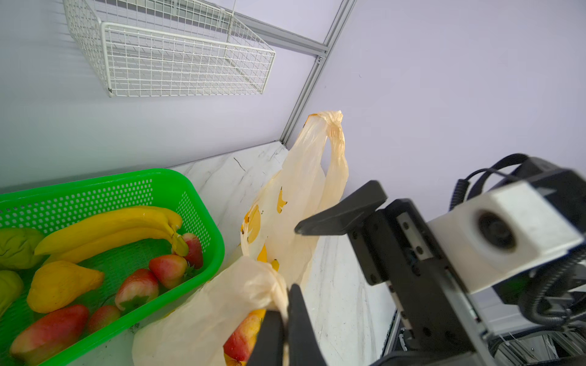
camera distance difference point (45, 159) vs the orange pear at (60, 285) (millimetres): 91
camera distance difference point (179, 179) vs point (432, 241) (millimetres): 320
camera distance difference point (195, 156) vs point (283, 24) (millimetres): 102
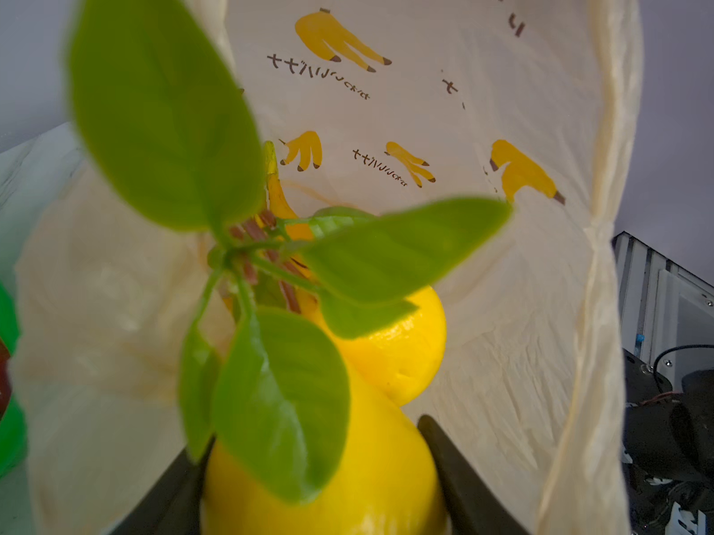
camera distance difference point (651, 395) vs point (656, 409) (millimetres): 61
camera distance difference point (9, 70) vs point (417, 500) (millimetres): 230
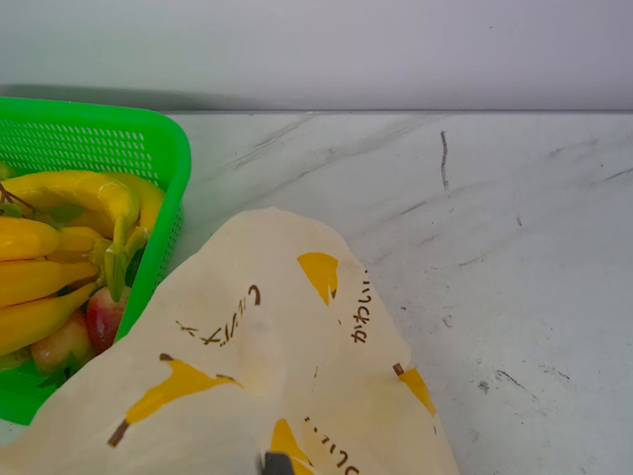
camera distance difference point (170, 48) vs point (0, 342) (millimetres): 161
